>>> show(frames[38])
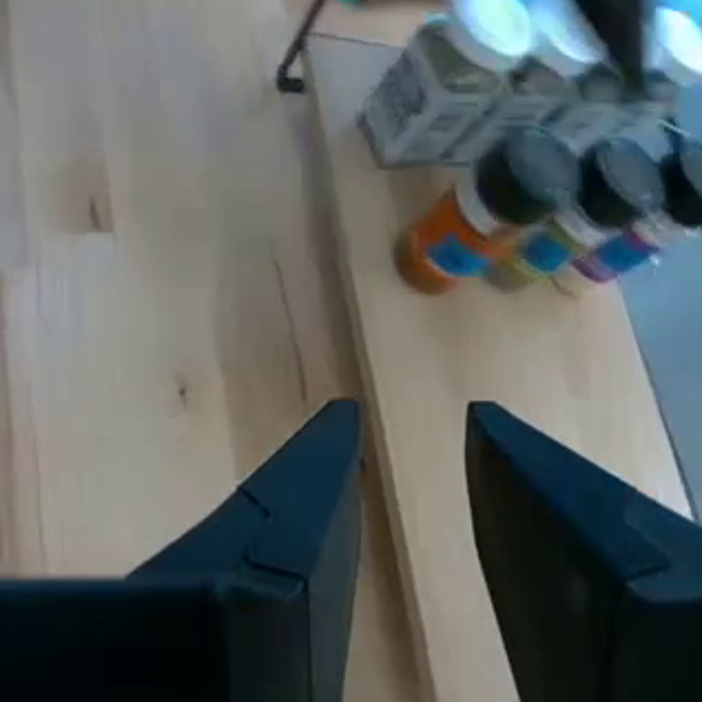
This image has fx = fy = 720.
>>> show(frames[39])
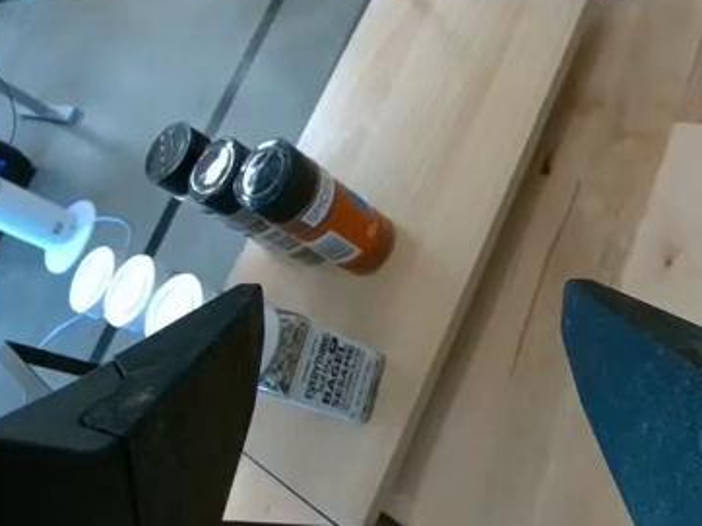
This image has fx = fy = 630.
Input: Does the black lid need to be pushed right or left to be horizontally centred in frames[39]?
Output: Right
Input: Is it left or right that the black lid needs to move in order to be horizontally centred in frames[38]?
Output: Left
